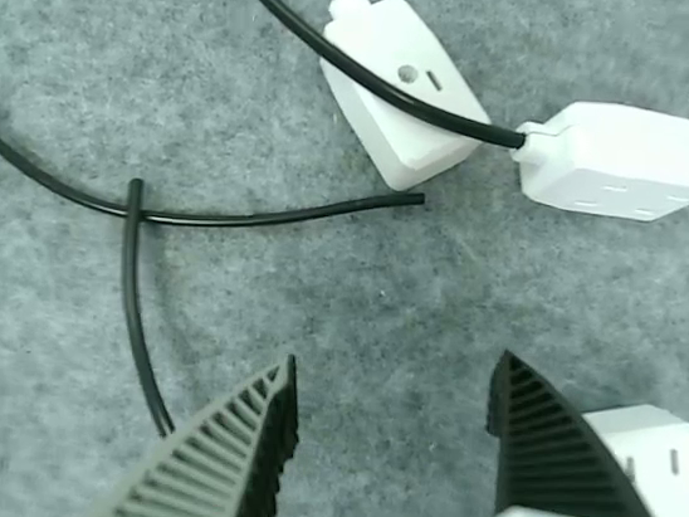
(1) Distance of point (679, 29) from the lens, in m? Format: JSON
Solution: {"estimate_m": 0.18}
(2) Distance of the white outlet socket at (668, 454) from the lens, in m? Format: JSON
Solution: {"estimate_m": 0.14}
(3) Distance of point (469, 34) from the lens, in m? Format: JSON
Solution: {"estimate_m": 0.17}
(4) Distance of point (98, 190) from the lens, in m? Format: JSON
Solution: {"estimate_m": 0.15}
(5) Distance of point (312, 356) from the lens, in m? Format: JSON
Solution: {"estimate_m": 0.15}
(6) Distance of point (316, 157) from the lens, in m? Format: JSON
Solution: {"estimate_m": 0.16}
